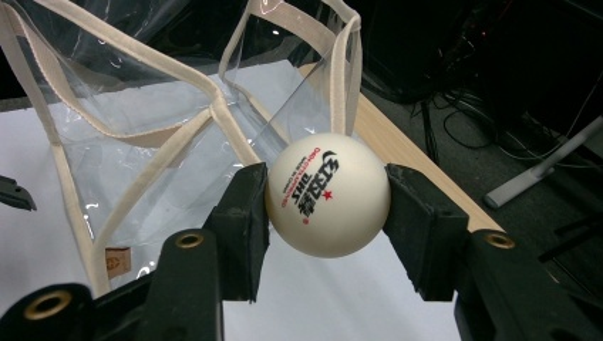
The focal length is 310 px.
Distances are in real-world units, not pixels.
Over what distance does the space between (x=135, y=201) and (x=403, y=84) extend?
160.3 cm

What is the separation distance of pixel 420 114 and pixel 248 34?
4.517 ft

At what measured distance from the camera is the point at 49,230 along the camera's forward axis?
0.29m

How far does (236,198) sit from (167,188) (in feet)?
0.95

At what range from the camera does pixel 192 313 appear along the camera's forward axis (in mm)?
49

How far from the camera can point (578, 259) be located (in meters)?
1.18

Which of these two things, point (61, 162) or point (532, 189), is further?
point (532, 189)

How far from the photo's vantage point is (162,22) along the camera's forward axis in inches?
12.03

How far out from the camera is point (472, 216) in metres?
0.41

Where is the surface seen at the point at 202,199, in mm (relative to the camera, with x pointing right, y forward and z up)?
(-107, 336, -32)

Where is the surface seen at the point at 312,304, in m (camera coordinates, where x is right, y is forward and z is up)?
(0.010, 0.287, -0.126)

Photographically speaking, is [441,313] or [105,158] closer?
[441,313]

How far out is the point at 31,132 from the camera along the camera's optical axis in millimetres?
350

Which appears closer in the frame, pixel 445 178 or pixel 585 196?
pixel 445 178

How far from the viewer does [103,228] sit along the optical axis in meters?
0.21

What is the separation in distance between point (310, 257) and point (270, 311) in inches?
2.59

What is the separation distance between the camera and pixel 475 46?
5.284 ft
